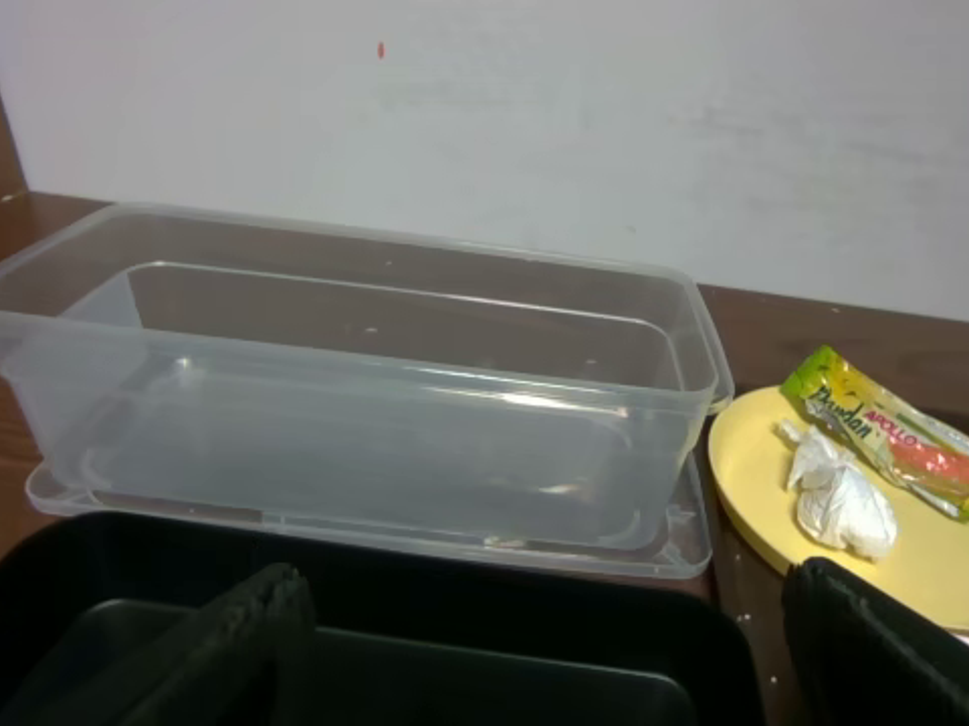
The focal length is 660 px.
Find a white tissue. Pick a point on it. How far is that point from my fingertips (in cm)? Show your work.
Where the fingertips would meet: at (537, 596), depth ≈ 9.5 cm
White tissue: at (846, 513), depth ≈ 32.1 cm
Forward = object depth - fingertip depth = 32.1 - 9.5 = 22.6 cm
Right of the fingertips ≈ 15.0 cm
Down from the fingertips ≈ 4.0 cm
Straight-line distance = sqrt(forward^2 + right^2 + down^2) = sqrt(22.6^2 + 15.0^2 + 4.0^2) = 27.4 cm
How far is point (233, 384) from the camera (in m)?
0.269
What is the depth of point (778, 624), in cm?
29.0
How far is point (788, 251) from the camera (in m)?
0.582
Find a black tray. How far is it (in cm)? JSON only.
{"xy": [461, 644], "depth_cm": 26.3}
